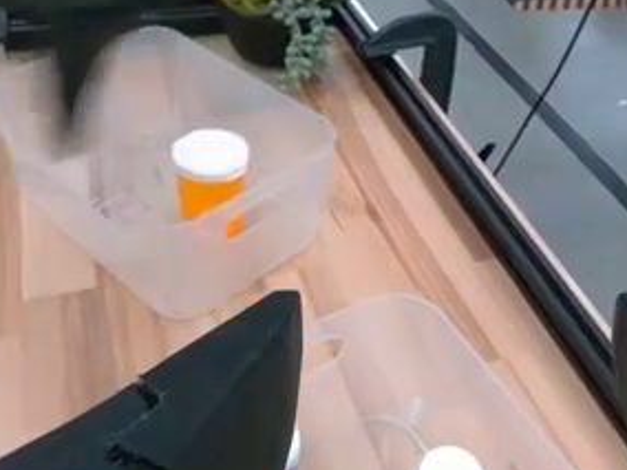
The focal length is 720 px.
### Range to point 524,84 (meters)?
2.270

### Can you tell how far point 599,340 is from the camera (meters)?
0.413

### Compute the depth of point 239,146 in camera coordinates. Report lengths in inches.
17.3

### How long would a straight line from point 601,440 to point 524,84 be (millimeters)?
2055

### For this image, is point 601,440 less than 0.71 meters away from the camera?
yes

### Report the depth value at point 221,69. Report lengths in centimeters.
50.1

